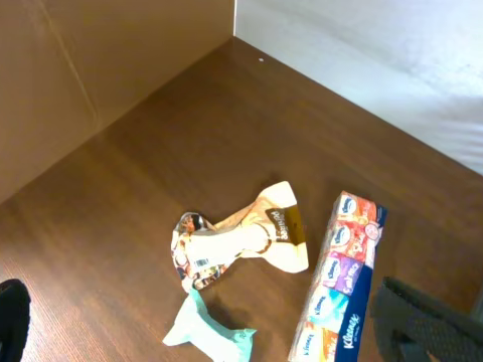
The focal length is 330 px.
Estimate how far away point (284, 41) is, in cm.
73.0
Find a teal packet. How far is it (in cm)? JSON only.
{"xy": [224, 343], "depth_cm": 43.1}
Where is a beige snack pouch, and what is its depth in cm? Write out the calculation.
Location: (260, 232)
Edges: (172, 251), (301, 224)
Apparent size = sqrt((301 - 172)^2 + (251 - 224)^2) = 132 px
True size: about 21.5 cm
Depth = focal length * true size / apparent size = 330 * 21.5 / 132 = 53.8 cm
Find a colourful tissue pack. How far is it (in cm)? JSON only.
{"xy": [331, 321], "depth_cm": 43.3}
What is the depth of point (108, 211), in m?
0.589
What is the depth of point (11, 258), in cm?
54.9
